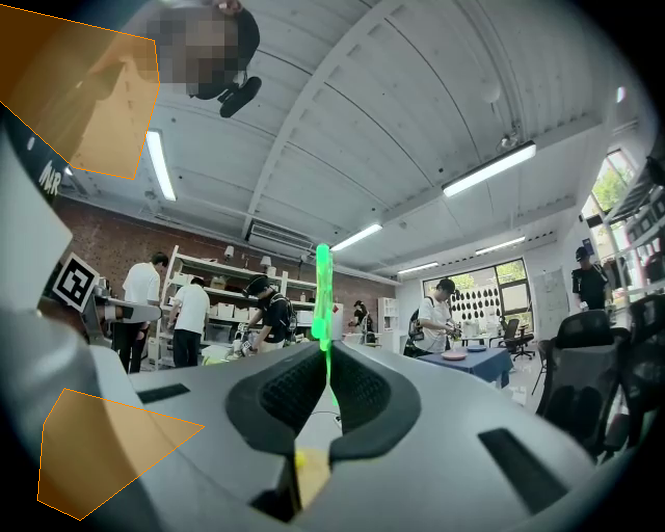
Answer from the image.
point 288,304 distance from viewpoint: 1.77m
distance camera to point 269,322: 1.53m
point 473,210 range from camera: 2.16m
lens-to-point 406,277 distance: 5.62m
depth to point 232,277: 2.87m
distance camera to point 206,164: 1.61m
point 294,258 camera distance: 3.94m
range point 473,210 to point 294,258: 3.99m
